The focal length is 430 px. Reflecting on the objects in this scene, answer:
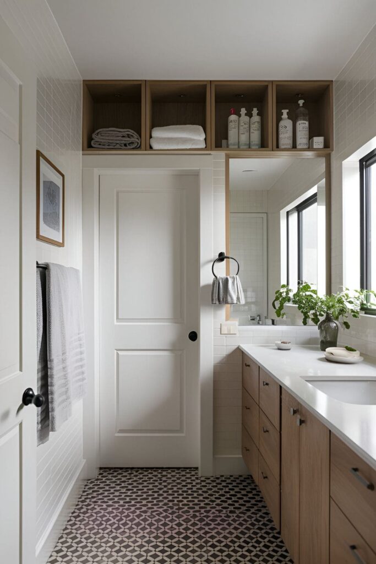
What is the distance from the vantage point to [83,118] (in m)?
2.88

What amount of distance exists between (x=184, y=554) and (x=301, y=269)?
6.04 feet

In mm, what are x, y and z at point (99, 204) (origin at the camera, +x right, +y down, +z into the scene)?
(-617, -542, 3029)

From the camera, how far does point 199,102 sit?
3104mm

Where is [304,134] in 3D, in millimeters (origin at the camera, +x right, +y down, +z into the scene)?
(787, -993, 2934)

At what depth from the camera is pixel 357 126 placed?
2.51 m

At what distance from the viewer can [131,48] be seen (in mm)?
2475

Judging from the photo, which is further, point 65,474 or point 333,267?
point 333,267

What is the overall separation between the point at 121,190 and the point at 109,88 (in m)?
0.67

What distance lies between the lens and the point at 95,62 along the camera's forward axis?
8.66 ft

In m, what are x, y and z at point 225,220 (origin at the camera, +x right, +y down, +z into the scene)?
(0.26, -0.42, 2.94)

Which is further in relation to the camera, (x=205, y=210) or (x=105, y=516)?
(x=205, y=210)

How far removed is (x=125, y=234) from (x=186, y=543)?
74.8 inches

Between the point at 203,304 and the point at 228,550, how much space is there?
1.40 m

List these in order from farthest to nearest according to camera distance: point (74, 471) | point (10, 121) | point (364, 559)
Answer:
point (74, 471) → point (10, 121) → point (364, 559)

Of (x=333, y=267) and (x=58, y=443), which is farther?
(x=333, y=267)

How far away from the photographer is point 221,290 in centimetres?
278

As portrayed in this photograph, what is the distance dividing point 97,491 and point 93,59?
2637 millimetres

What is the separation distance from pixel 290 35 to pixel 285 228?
3.82ft

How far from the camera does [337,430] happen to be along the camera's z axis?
4.04 feet

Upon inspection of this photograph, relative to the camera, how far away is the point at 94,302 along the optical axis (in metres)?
2.92

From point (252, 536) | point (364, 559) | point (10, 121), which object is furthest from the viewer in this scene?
point (252, 536)

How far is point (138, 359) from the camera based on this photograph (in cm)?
304
